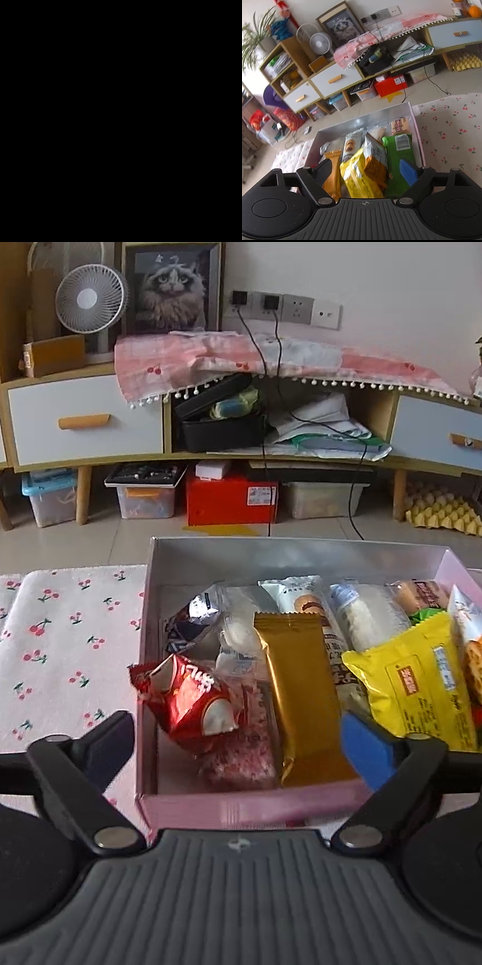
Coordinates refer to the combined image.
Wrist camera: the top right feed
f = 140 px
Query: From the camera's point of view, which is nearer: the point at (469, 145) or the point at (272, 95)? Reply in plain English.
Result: Of the point at (272, 95) and the point at (469, 145), the one nearer the lens is the point at (469, 145).
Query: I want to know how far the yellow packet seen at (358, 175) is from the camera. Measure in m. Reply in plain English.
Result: In camera coordinates, the yellow packet seen at (358, 175) has a depth of 0.188 m.
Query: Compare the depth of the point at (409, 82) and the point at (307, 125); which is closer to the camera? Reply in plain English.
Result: For the point at (409, 82) versus the point at (307, 125), closer to the camera is the point at (409, 82).
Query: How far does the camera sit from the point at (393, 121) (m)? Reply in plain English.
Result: From the viewpoint of this photo, the point at (393, 121) is 0.287 m away.
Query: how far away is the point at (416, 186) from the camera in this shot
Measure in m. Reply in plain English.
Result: The distance from the camera to the point at (416, 186) is 0.066 m.
